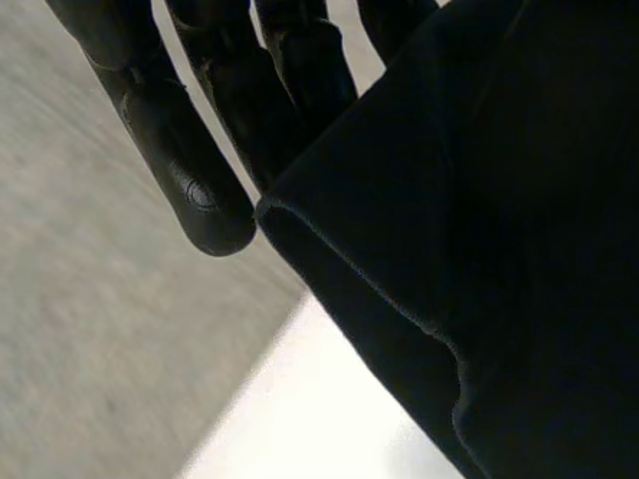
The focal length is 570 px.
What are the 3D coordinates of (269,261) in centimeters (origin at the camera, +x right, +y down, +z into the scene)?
(-5.4, 2.4, 64.0)

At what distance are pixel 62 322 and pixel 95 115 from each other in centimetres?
20.6

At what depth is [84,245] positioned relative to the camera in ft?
1.883

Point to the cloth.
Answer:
(596, 255)

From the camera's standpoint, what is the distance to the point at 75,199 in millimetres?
572

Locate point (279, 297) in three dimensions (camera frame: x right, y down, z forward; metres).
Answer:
(-0.043, 0.065, 0.642)

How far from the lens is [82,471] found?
0.565 meters

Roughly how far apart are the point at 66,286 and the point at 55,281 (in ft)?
0.038

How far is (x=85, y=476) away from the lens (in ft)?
1.856

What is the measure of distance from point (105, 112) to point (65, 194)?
0.300ft

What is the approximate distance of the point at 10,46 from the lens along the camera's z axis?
0.558m

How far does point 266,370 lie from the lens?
1.950ft

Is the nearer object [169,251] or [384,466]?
[384,466]

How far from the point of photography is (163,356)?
23.46 inches

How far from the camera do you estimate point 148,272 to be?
1.949 ft

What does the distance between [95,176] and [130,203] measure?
0.136 feet

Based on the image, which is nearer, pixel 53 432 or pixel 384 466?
pixel 384 466
